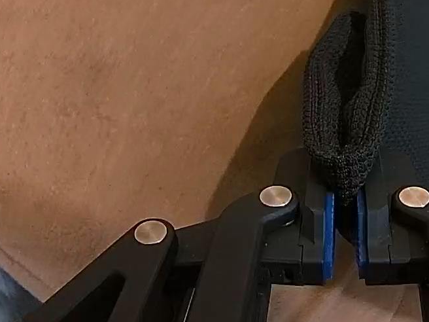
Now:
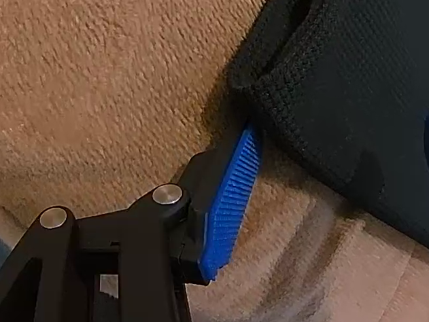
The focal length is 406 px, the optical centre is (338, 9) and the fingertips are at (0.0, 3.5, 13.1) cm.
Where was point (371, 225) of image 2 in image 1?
[352, 287]
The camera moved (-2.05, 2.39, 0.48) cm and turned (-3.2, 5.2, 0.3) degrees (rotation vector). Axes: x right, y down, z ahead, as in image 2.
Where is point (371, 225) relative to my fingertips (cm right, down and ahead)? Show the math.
In image 1: (352, 287)
Lens distortion: large, but it has little effect on this depth
With the camera's turn undone = (352, 287) rotated by (3.2, -5.2, -0.3) degrees = (317, 255)
Parallax in x = 317 - 371 = -54 px
Pixels from centre = 317 - 338 = -21 px
Depth = (focal length * move right - pixels from centre * move ahead) / parallax = (406 * (-2.05) - (-21) * 0.48) / (-54) = (-832.3 - (-10.08)) / (-54) = -822.22 / (-54) = 15.2 cm
Right of the camera ~ 1.3 cm
Down from the camera ~ 9.0 cm
From the fingertips = (right, down, depth) - fingertips = (1.3, 9.0, 15.2) - (0.0, 3.5, 13.1) = (1.3, 5.5, 2.1) cm
Between the fingers? no
